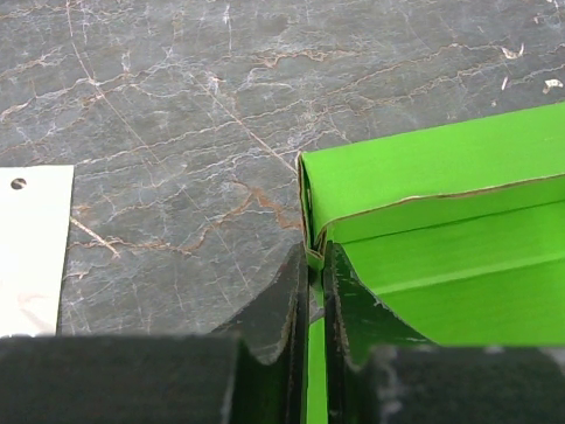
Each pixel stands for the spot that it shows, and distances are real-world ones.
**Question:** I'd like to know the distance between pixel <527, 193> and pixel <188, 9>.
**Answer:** 0.185 m

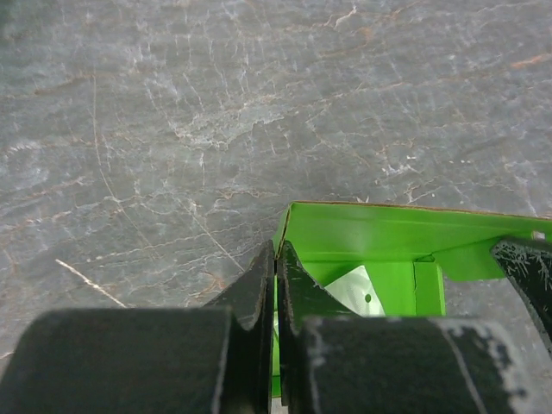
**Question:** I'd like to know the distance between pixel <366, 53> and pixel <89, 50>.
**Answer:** 0.266 m

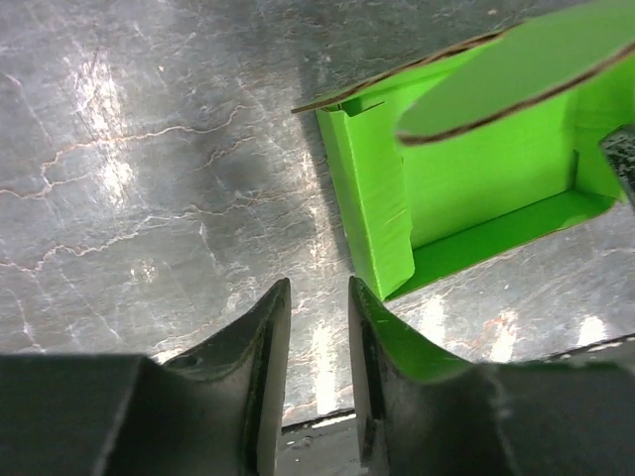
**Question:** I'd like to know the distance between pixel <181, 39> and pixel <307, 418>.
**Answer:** 0.190 m

